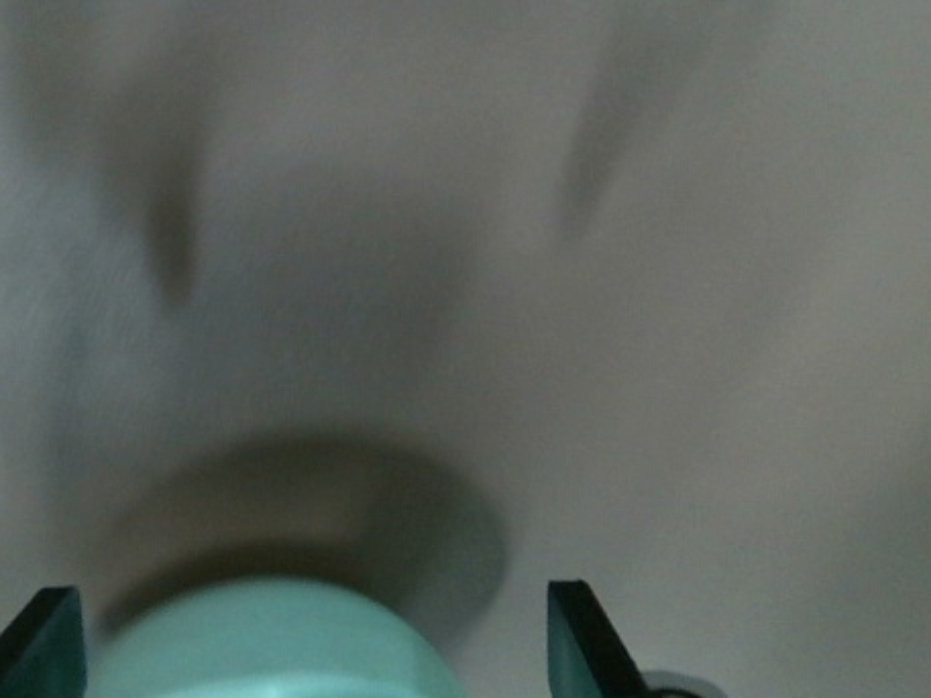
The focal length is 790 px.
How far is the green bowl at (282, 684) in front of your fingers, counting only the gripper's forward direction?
Around 27 millimeters to go.
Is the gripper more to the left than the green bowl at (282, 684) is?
No
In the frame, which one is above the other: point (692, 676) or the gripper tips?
The gripper tips appear above point (692, 676) in the frame.
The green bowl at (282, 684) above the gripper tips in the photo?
No.
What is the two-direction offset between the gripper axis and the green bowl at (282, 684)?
It's 11 millimeters left and 38 millimeters down in the gripper's frame.
